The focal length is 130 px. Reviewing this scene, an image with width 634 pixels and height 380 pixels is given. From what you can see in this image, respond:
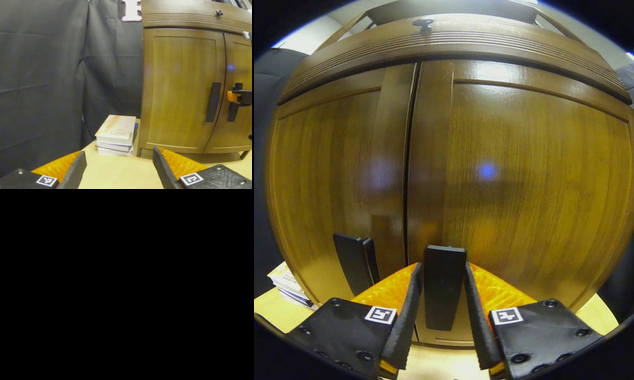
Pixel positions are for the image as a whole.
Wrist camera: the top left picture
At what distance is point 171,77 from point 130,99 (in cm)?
69.9

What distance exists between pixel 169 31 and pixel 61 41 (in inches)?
32.54

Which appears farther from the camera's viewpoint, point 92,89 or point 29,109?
point 92,89

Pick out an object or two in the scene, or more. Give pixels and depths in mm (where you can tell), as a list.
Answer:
- shoe cabinet [182, 87]: 457 mm
- pale round table [118, 186]
- small dark knob [218, 13]

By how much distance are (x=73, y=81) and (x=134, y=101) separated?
56.9 cm

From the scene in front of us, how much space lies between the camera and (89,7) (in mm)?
974

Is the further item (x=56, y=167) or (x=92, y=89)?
(x=92, y=89)

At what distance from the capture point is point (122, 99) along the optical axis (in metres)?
1.152

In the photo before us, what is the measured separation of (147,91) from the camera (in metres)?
0.509

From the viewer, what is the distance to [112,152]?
0.624 m

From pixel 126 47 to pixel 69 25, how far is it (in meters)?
0.560

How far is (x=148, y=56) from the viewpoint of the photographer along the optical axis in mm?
465

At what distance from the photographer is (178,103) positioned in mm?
480

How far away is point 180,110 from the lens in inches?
19.11

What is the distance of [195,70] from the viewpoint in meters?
0.420

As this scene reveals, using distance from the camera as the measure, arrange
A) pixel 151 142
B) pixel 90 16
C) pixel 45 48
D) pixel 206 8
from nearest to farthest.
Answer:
pixel 206 8, pixel 151 142, pixel 45 48, pixel 90 16

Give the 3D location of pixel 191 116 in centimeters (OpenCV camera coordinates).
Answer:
(27.6, 10.6, 47.3)

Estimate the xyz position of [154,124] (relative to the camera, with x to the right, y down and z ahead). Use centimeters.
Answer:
(12.8, 15.1, 54.1)
